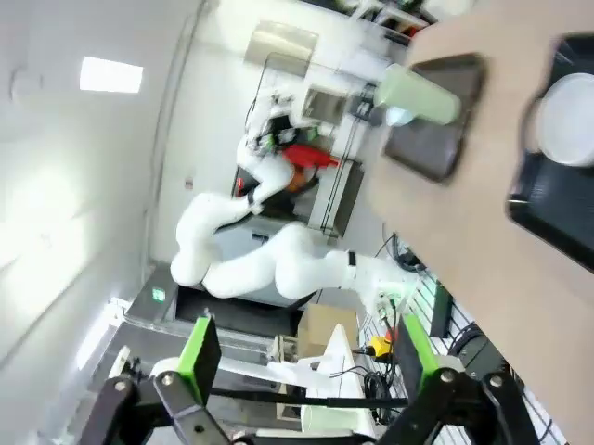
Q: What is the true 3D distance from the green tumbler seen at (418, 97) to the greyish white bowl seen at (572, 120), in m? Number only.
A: 0.340
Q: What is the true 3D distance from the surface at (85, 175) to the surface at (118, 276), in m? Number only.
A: 1.476
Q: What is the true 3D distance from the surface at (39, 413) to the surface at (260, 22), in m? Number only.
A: 4.806
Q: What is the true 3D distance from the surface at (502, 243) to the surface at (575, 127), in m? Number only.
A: 0.204
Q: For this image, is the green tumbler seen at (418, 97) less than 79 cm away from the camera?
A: Yep
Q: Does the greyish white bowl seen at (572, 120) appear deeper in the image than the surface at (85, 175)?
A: Nope
